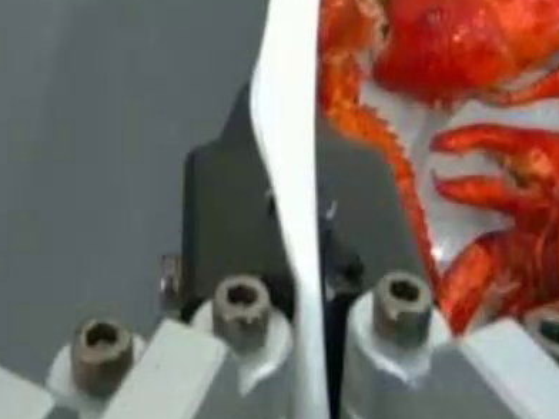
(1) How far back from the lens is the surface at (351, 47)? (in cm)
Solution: 17.5 cm
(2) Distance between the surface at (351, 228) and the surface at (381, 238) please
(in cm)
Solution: 0.5 cm
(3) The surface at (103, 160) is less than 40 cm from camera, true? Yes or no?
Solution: yes
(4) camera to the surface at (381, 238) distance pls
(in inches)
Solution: 4.5 in
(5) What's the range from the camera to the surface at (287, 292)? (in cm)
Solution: 10.8 cm
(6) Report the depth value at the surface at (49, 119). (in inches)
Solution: 6.8 in
